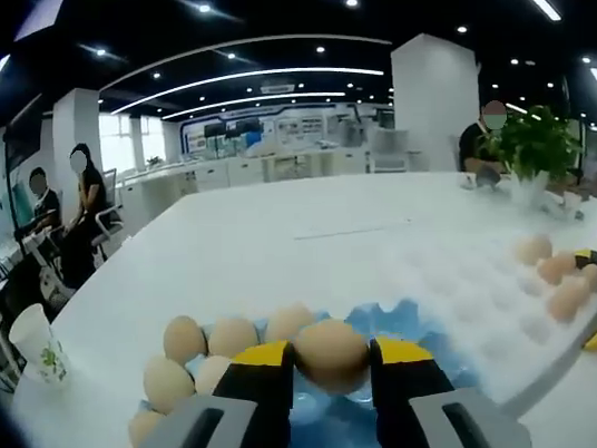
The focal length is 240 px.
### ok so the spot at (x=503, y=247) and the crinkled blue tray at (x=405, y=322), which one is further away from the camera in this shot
The spot at (x=503, y=247)

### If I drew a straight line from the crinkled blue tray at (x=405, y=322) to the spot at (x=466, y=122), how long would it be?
About 363 centimeters

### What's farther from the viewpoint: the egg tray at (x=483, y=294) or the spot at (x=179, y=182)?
The spot at (x=179, y=182)

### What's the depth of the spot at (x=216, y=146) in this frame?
About 532 centimeters

